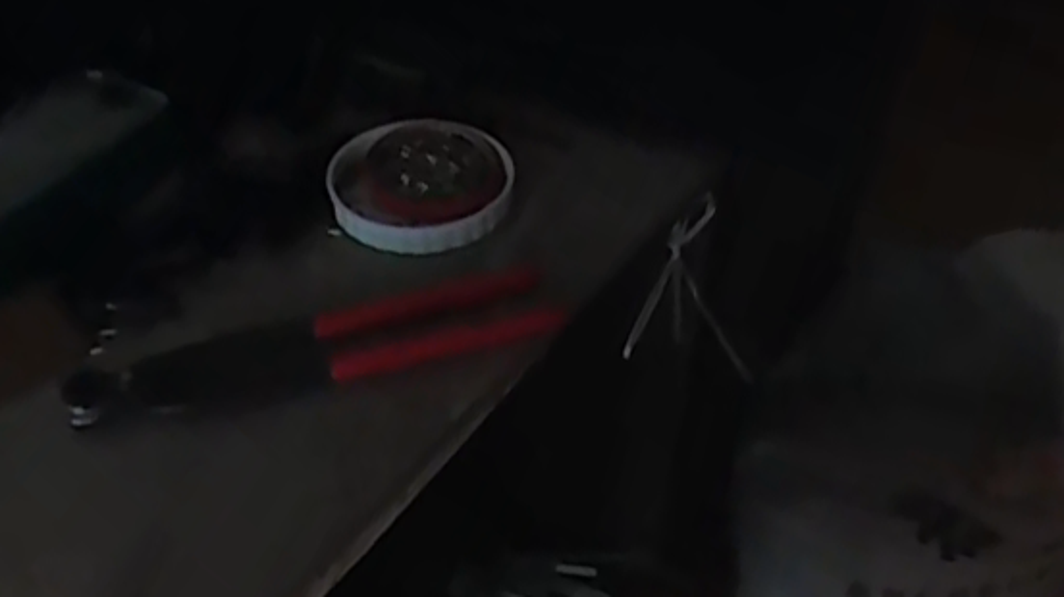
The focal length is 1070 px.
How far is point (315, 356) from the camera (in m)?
0.422
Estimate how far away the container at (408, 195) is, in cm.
51.6
